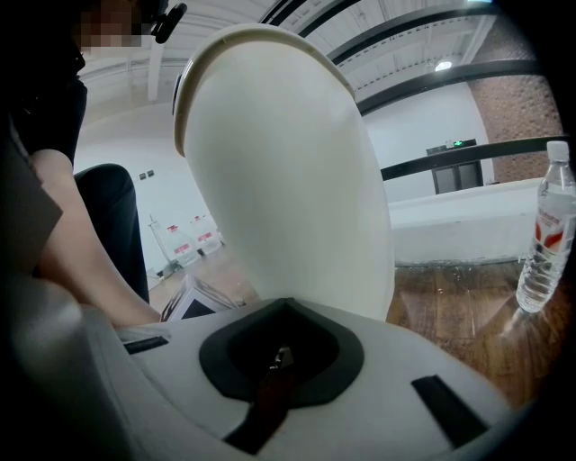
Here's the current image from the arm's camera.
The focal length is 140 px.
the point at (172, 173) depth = 163.8 centimeters
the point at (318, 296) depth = 10.9 centimeters
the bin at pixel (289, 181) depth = 9.7 centimeters
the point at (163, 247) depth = 148.5 centimeters
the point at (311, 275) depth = 10.7 centimeters
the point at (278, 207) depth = 9.7 centimeters
